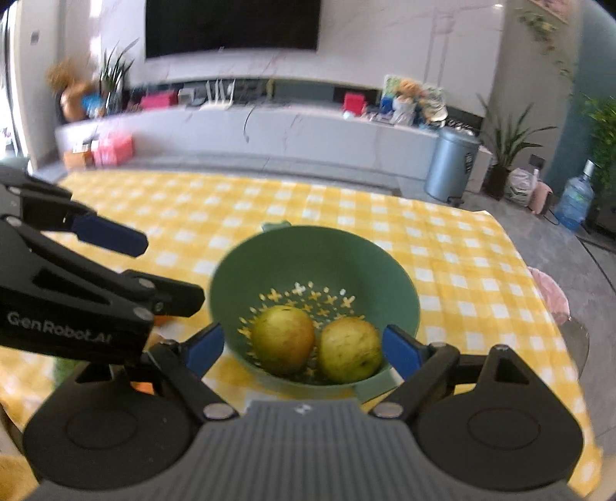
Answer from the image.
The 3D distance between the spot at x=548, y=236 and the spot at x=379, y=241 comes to 176.9 cm.
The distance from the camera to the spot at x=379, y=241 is 45.8 cm.
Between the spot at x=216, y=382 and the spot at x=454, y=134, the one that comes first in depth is the spot at x=216, y=382.
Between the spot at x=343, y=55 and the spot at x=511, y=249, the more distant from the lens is the spot at x=343, y=55.
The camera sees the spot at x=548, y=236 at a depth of 139.9 cm.
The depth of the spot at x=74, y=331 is 5.9 cm.
